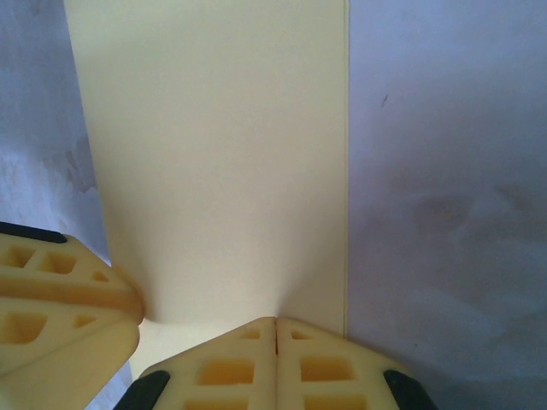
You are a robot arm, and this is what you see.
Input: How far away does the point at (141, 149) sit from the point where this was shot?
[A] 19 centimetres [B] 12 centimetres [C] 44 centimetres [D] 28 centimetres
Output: [B] 12 centimetres
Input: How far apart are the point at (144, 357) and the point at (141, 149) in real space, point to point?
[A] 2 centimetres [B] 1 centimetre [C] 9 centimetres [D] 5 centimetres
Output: [C] 9 centimetres
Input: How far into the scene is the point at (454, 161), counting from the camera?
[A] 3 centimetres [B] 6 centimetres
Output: [B] 6 centimetres
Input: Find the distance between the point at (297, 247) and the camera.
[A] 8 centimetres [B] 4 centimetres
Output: [A] 8 centimetres
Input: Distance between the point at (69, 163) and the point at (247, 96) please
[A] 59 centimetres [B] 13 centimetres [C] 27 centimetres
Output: [B] 13 centimetres
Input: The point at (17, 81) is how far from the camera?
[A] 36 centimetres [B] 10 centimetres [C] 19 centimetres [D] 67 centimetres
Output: [C] 19 centimetres
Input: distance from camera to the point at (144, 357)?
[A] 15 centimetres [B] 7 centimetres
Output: [A] 15 centimetres
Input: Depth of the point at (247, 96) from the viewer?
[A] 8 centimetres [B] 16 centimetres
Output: [A] 8 centimetres
